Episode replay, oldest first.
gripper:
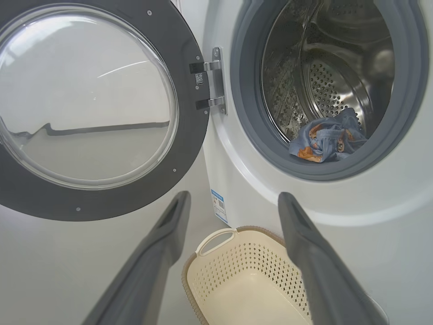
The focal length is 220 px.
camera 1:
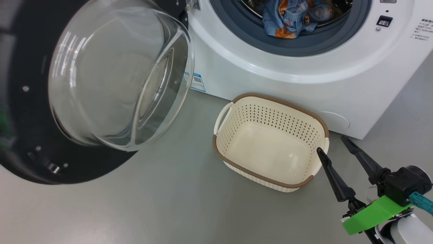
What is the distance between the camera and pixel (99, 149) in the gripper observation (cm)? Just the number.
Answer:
45.1
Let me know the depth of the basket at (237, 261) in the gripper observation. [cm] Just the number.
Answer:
56.4
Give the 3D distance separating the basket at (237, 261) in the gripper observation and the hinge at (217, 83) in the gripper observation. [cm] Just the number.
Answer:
44.6
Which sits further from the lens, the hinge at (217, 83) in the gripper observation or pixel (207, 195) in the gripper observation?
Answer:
pixel (207, 195) in the gripper observation
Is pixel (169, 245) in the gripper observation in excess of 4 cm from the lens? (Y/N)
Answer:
Y.
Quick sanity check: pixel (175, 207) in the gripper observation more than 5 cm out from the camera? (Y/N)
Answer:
Y.
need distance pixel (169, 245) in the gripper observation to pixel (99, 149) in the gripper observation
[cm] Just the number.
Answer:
43.5
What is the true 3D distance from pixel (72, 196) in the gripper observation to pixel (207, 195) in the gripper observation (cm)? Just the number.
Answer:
53.0
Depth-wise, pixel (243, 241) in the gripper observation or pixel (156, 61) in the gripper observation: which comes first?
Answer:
pixel (156, 61) in the gripper observation
